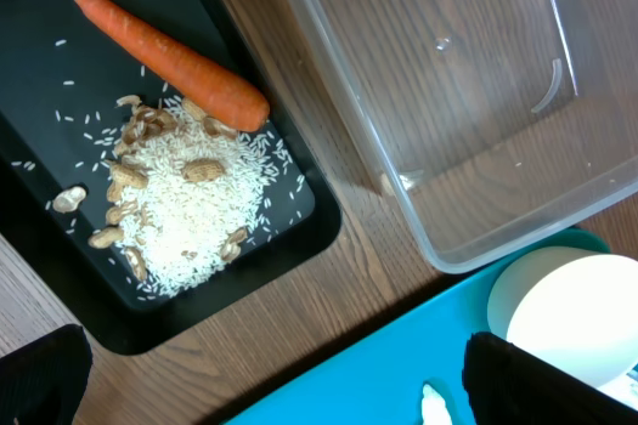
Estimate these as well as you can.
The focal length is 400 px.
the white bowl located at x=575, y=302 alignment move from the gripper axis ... 21.6 centimeters right, 11.6 centimeters down
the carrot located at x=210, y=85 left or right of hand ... left
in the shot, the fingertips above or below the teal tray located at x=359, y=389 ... above
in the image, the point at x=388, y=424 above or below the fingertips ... below
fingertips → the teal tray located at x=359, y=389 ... 28.8 centimeters
